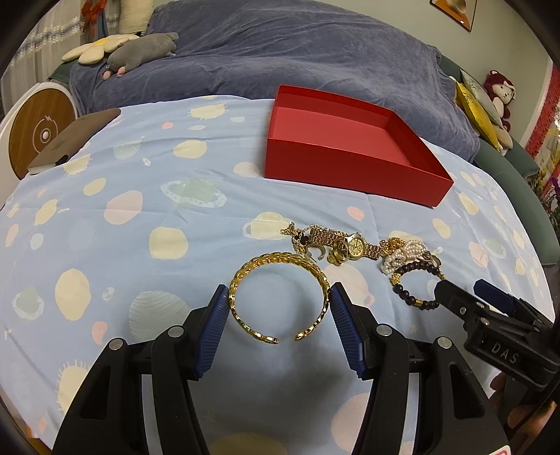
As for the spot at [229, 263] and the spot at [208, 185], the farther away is the spot at [208, 185].
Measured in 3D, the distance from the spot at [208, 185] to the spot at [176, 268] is ten centimetres.
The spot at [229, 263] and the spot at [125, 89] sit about one hundred three centimetres from each other.
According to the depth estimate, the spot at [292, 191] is twenty-two centimetres from the camera.
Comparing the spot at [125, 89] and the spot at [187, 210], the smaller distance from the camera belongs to the spot at [187, 210].
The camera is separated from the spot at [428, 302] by sixteen centimetres.
